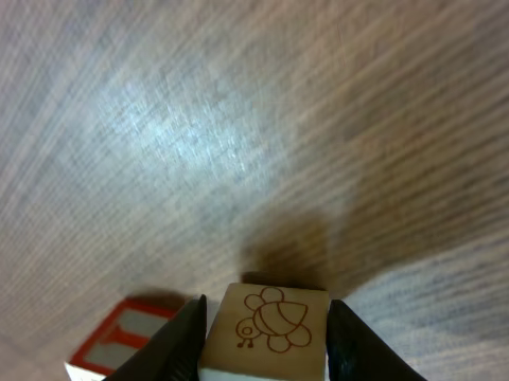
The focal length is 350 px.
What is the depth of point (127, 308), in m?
0.130
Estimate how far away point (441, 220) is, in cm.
8.2
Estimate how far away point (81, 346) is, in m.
0.115
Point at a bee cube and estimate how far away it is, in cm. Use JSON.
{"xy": [265, 343], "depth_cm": 8.6}
